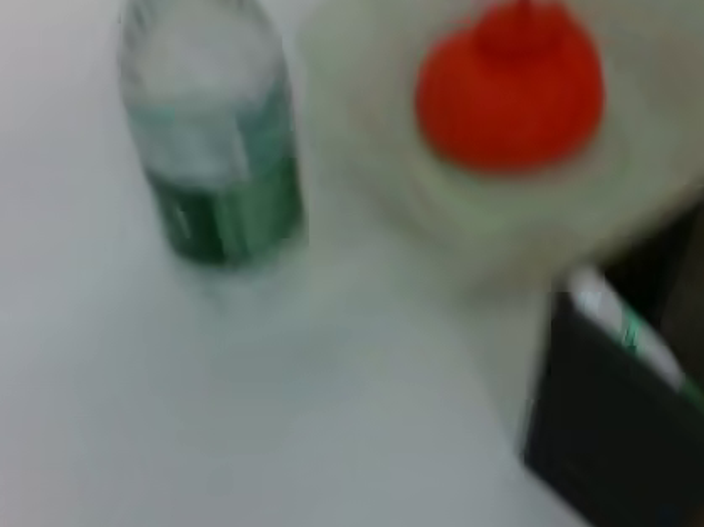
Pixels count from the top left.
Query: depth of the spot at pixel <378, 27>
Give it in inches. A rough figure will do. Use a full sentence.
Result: Along the camera's viewing axis, the spot at pixel <378, 27> is 20 inches out.
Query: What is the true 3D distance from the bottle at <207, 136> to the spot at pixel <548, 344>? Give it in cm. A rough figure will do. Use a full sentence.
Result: Measured point to point, the bottle at <207, 136> and the spot at pixel <548, 344> are 14 centimetres apart.
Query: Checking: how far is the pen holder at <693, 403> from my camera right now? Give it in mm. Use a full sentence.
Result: The estimated depth of the pen holder at <693, 403> from the camera is 272 millimetres.
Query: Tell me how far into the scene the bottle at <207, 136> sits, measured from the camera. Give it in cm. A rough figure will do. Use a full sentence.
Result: The range from the camera to the bottle at <207, 136> is 36 centimetres.
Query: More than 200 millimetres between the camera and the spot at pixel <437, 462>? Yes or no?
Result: yes
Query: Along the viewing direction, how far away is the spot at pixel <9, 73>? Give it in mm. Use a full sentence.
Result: The camera sees the spot at pixel <9, 73> at a depth of 581 millimetres.
